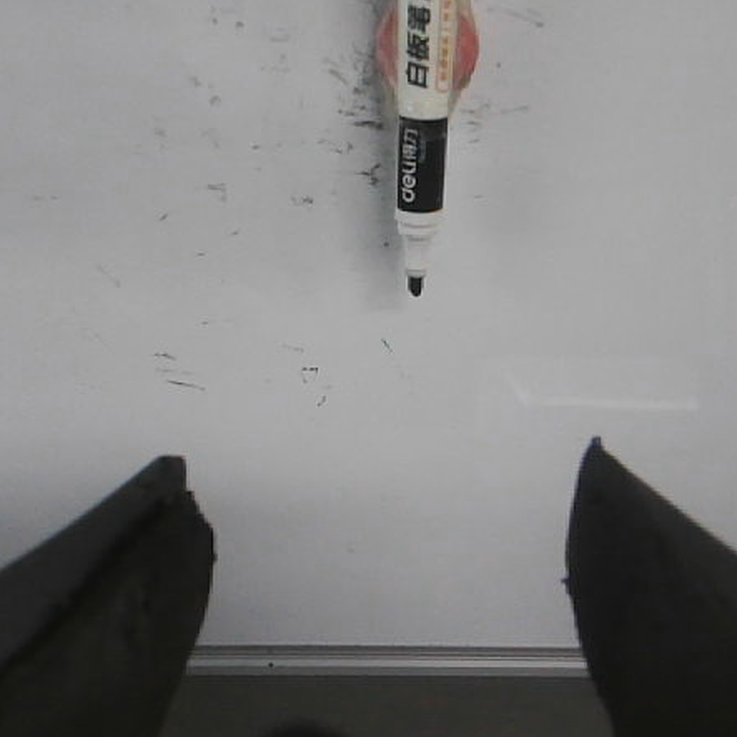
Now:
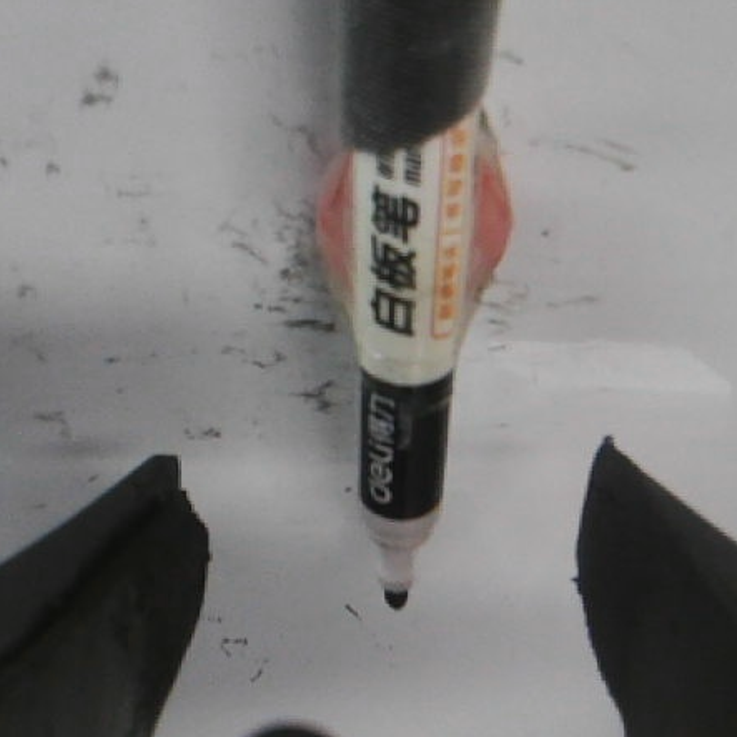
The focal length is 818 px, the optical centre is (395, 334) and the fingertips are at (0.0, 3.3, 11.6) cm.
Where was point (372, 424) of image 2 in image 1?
[404, 149]
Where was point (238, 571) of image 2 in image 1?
[316, 310]
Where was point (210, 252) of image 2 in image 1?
[316, 76]
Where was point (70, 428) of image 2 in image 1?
[227, 195]
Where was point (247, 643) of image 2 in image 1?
[317, 371]
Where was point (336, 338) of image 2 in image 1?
[383, 134]
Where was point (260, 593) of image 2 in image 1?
[328, 329]
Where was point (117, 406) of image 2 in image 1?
[255, 180]
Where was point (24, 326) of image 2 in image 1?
[209, 124]
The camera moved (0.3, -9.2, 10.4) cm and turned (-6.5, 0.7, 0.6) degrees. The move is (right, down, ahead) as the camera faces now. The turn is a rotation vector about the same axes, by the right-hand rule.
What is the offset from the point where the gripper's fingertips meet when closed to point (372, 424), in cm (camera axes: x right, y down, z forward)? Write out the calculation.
In image 1: (404, 149)
Lens distortion: small
With the camera's turn undone = (404, 149) rotated by (6.5, -0.7, -0.6) degrees = (392, 48)
Shift in y = 48 - 424 = -376 px
Pixels from centre = 48 - 334 = -286 px
Depth = (focal length * move down - pixels from centre * move ahead) / shift = (818 * (-9.2) - (-286) * 10.4) / (-376) = (-7525.6 - (-2974.4)) / (-376) = -4551.2 / (-376) = 12.1 cm
Right of the camera = (x - centre x) * depth / focal length = (372 - 395) * 12.1 / 818 = -0.3 cm
Down from the camera = (y - centre y) * depth / focal length = (424 - 334) * 12.1 / 818 = 1.3 cm
From the fingertips = (right, down, depth) - fingertips = (-0.3, 1.3, 12.1) - (0.0, 3.3, 11.6) = (-0.3, -2.0, 0.5) cm
Between the fingers? maybe
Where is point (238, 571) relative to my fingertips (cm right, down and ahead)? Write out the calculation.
In image 1: (316, 310)
Lens distortion: small
With the camera's turn undone = (316, 310) rotated by (6.5, -0.7, -0.6) degrees = (304, 217)
Shift in y = 217 - 571 = -354 px
Pixels from centre = 217 - 334 = -117 px
Depth = (focal length * move down - pixels from centre * move ahead) / shift = (818 * (-9.2) - (-117) * 10.4) / (-354) = (-7525.6 - (-1216.8)) / (-354) = -6308.8 / (-354) = 17.8 cm
Right of the camera = (x - centre x) * depth / focal length = (238 - 395) * 17.8 / 818 = -3.4 cm
Down from the camera = (y - centre y) * depth / focal length = (571 - 334) * 17.8 / 818 = 5.2 cm
From the fingertips = (right, down, depth) - fingertips = (-3.4, 5.2, 17.8) - (0.0, 3.3, 11.6) = (-3.4, 1.9, 6.2) cm
Between the fingers? no
